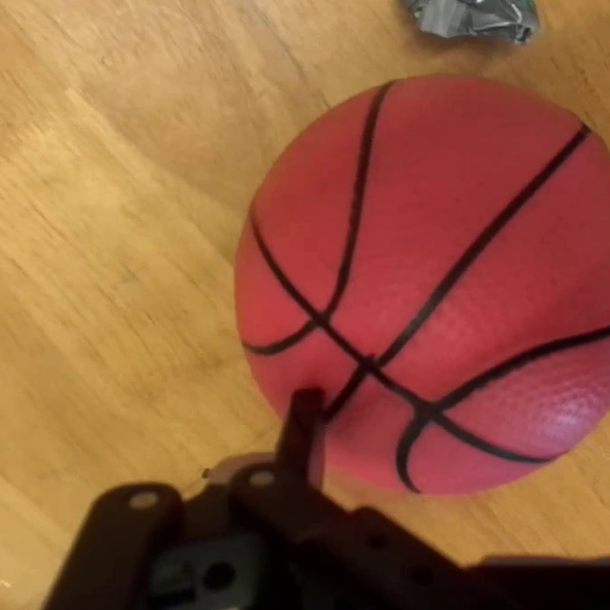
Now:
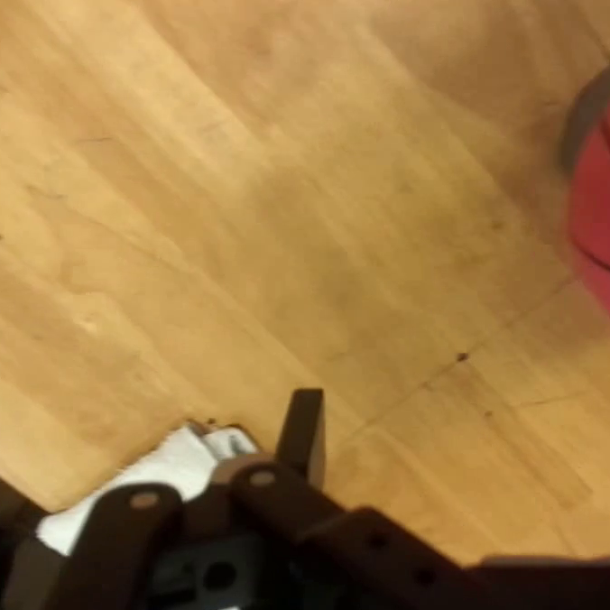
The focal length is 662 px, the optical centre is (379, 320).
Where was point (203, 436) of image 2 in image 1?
out of view
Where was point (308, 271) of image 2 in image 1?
[12, 370]
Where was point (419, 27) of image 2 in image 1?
[140, 99]
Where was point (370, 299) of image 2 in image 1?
[93, 405]
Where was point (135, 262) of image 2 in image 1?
out of view
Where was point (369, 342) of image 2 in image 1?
[93, 456]
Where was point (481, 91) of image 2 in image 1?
[215, 175]
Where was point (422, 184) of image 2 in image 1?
[152, 274]
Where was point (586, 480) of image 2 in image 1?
out of view
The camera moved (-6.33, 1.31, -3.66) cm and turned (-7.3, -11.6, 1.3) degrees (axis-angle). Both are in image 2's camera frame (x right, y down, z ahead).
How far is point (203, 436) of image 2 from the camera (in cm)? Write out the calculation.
In image 1: out of view, so can't triangulate
Estimated depth ≈ 41.5 cm
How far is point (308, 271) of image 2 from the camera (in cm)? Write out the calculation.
In image 1: (12, 370)
Lens distortion: small
Corrected for the turn = (12, 370) rotated by (7.3, 11.6, -1.3) degrees = (172, 291)
Shift in x = 172 − 308 = -136 px
Pixels from centre = 172 − 379 = -207 px
Depth = (focal length × move right − pixels from centre × move ahead) ÷ shift = (662 × (-6.33) − (-207) × (-3.66)) ÷ (-136) = (-4190.46 − 757.62) ÷ (-136) = -4948.08 ÷ (-136) = 36.4 cm
